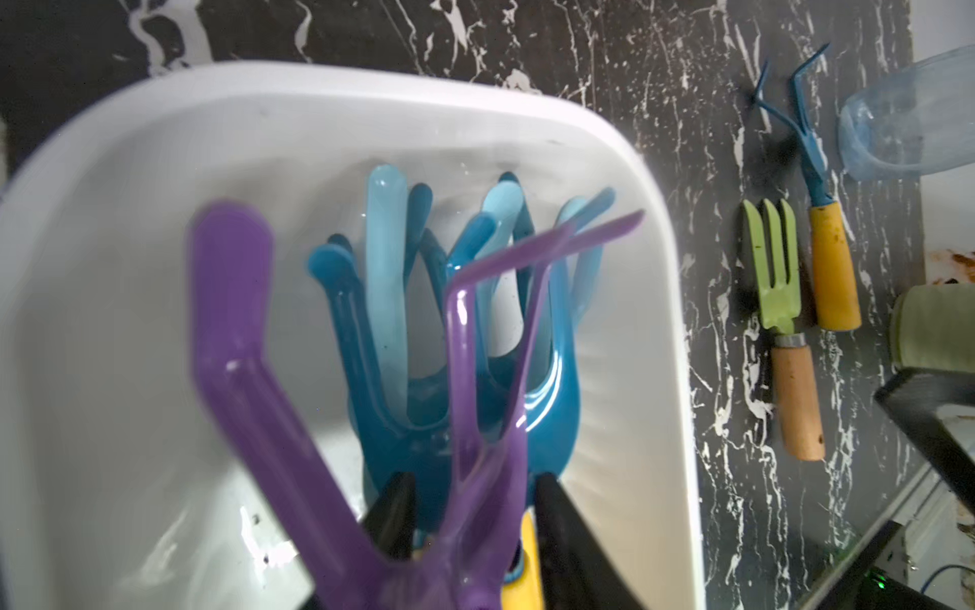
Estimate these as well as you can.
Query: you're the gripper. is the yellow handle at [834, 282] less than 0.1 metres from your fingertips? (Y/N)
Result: N
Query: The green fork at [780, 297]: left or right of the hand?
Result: Right for the green fork at [780, 297].
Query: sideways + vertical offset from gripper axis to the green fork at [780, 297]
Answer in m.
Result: Move the gripper 0.226 metres right and 0.026 metres down.
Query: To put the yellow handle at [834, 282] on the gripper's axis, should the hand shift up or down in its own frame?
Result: Move down.
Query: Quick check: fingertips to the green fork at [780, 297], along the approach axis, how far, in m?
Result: About 0.164 metres.
